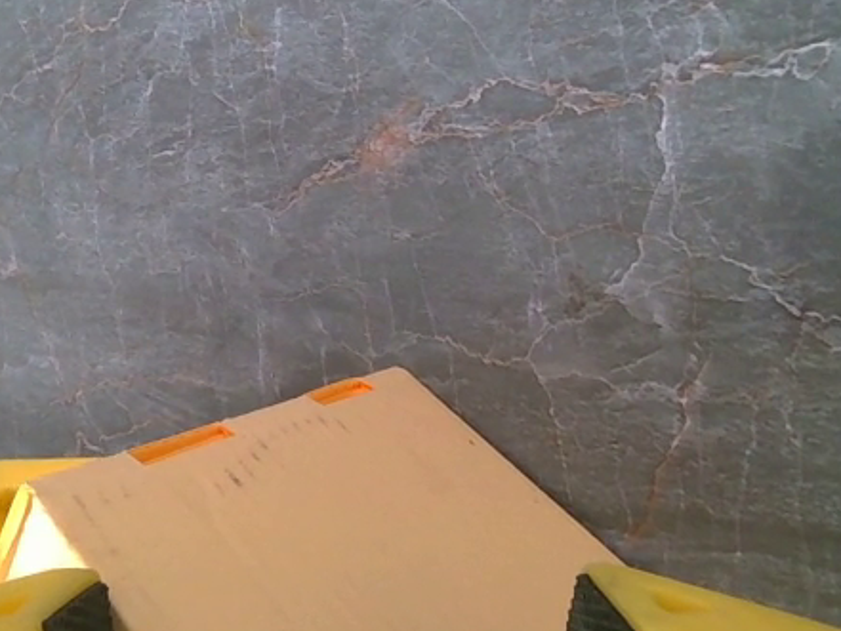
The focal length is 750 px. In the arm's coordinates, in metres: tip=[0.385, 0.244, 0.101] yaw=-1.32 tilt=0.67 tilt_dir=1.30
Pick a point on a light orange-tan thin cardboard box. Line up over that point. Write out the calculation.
Light orange-tan thin cardboard box: pixel (340, 580)
Spot straight below the gripper: (558, 436)
Gap right in the picture ≈ -0.012 m
Gap up in the picture ≈ -0.008 m
Picture right, in the arm's axes = (cos(yaw), sin(yaw)) = (cos(-1.32), sin(-1.32)) = (0.248, -0.969)
Picture up, in the arm's axes = (-sin(yaw), cos(yaw)) = (0.969, 0.248)
Move = gap right · picture right + gap up · picture up = -0.012 · (0.248, -0.969) + (-0.008) · (0.969, 0.248) = (-0.011, 0.010) m
Goal = tip + move = (0.385, 0.244) + (-0.011, 0.010) = (0.374, 0.254) m
Length of the move = √((-0.011)² + 0.010²) = 0.015 m
Lined up to begin with (within 0.02 m)? 0.015 < 0.02, so yes
